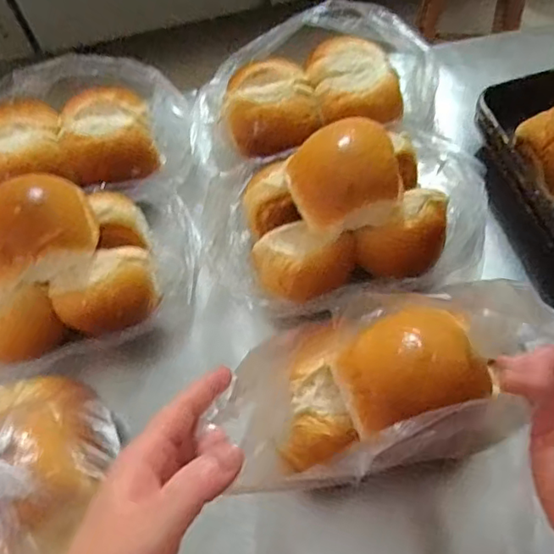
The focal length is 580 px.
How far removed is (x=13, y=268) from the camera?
60.6cm

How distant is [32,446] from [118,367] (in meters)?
0.232

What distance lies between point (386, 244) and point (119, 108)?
1.298ft

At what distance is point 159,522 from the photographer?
0.265m

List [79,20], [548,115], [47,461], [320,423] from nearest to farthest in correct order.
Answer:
[47,461], [320,423], [548,115], [79,20]

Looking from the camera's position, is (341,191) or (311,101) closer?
(341,191)

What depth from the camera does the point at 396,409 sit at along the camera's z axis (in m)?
0.489

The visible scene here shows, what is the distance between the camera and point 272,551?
58.9 cm

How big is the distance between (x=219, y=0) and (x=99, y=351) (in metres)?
1.502

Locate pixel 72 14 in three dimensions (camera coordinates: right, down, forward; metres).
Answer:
(-0.627, -0.803, 1.774)

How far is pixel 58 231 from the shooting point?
59.5 cm

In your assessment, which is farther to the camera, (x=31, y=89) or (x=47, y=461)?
(x=31, y=89)

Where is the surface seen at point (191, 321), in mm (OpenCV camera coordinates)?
(-111, 57, 748)

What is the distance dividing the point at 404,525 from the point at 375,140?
16.35 inches

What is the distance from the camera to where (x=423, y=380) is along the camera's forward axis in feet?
1.587

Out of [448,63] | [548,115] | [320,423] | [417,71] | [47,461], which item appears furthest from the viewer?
[448,63]

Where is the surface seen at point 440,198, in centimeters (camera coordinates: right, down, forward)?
(18.5, -8.8, 65.3)

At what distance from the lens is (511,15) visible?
1668 millimetres

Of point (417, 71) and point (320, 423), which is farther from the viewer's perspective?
point (417, 71)

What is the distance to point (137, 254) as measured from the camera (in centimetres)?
66.2

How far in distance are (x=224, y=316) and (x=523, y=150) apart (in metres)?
0.433

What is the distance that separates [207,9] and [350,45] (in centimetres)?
127.5

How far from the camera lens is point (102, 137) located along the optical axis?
2.435 ft
